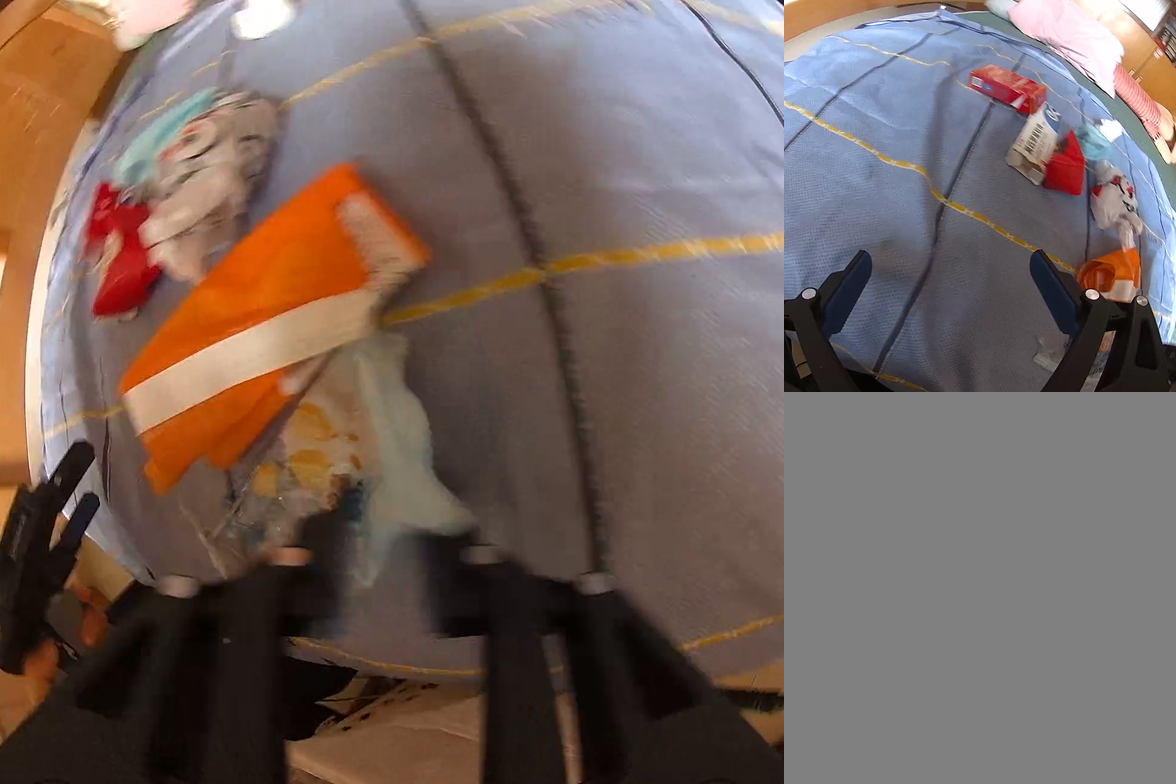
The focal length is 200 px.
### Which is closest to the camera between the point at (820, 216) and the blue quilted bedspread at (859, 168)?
The point at (820, 216) is closest.

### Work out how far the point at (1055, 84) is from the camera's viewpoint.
That's 35.7 cm.

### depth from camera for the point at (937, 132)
It's roughly 18.0 cm from the lens.

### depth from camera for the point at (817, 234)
Somewhere near 10.4 cm.

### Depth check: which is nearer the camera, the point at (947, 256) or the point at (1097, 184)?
It's the point at (947, 256).

